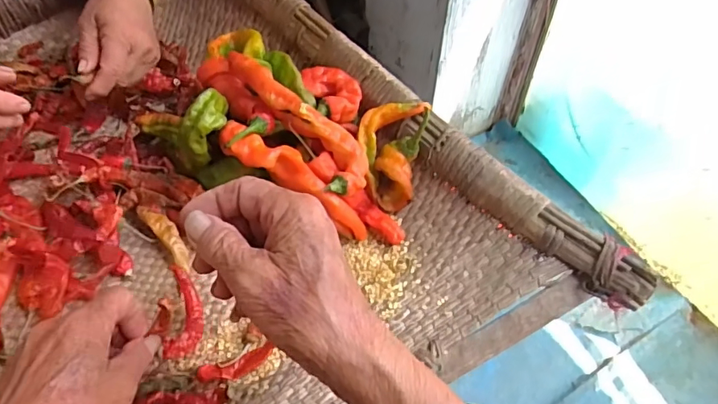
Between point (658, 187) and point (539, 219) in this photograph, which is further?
point (658, 187)

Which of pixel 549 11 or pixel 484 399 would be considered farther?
pixel 549 11

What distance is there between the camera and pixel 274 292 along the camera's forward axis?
0.23 m

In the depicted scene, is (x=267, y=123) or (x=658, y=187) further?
(x=658, y=187)

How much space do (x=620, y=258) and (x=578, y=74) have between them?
2.015 ft

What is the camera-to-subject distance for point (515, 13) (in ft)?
2.87

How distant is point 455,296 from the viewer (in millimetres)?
415

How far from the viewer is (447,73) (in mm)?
883

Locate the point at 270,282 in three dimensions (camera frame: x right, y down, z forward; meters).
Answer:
(-0.041, 0.037, 0.236)

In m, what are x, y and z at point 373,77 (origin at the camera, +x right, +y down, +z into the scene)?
(0.015, -0.121, 0.497)

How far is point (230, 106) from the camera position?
0.46 meters

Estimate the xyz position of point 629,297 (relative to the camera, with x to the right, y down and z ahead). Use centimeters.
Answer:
(20.8, 7.4, 39.4)

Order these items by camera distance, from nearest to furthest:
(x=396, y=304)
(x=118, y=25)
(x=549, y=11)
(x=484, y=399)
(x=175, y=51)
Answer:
(x=396, y=304), (x=118, y=25), (x=175, y=51), (x=484, y=399), (x=549, y=11)

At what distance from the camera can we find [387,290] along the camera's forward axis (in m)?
0.42

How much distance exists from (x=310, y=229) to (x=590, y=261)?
0.26 metres

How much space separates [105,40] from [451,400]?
0.44 meters

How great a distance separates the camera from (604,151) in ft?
2.98

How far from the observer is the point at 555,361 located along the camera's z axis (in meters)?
0.80

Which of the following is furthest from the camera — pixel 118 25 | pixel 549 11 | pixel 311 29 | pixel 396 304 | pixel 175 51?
pixel 549 11

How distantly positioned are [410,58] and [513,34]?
0.609ft

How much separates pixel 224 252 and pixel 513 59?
0.85 m

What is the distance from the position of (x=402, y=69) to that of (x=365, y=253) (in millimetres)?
616

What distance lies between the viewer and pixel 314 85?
0.49 meters
